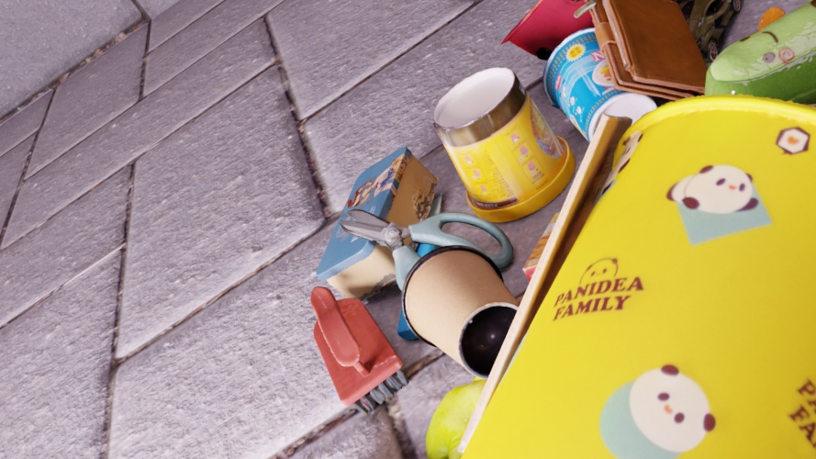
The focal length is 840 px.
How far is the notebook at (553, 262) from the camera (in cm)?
52.8
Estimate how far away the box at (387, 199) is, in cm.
88.9
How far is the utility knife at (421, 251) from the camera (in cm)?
85.6
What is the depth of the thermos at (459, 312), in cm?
68.2
